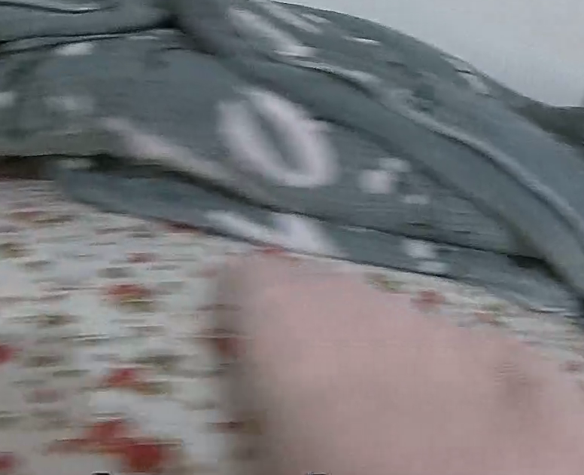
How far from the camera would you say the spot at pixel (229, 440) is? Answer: 20.6cm
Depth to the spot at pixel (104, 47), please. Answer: 31.3cm
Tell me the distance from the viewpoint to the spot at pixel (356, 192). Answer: 39.2cm
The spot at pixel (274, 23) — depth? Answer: 46.6cm
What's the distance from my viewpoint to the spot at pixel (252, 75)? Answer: 36.7cm
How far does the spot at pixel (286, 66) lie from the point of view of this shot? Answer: 38.1cm
